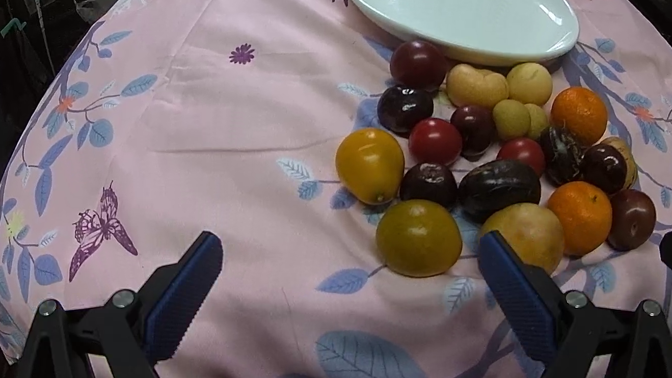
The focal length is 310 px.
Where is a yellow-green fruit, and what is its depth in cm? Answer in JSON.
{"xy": [511, 117], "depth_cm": 17.9}
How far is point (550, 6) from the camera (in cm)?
28.6
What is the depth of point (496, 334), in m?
0.12
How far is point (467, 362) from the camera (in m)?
0.11
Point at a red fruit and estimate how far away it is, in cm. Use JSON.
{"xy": [435, 140], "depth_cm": 17.8}
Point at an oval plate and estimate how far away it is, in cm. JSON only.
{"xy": [472, 2], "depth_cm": 30.6}
